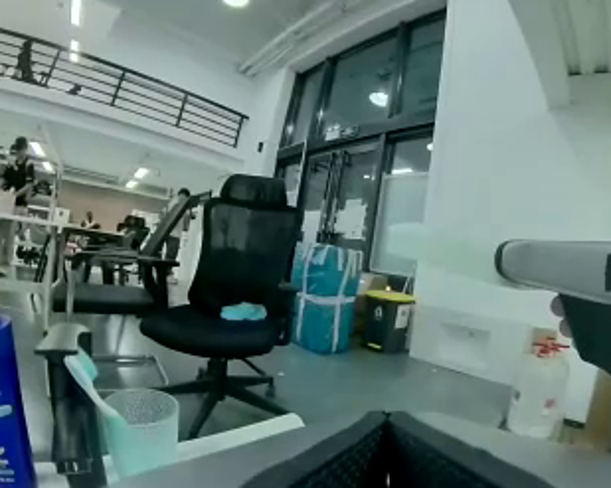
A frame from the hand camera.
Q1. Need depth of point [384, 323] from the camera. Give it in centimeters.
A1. 240.8 cm

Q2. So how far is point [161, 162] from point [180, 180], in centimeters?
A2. 79.8 cm

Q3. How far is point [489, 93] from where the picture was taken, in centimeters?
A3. 231.5 cm

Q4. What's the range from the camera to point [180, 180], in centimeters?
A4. 614.2 cm

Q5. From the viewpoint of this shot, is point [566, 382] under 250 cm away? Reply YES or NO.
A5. YES

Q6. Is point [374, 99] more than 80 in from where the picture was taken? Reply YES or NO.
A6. YES

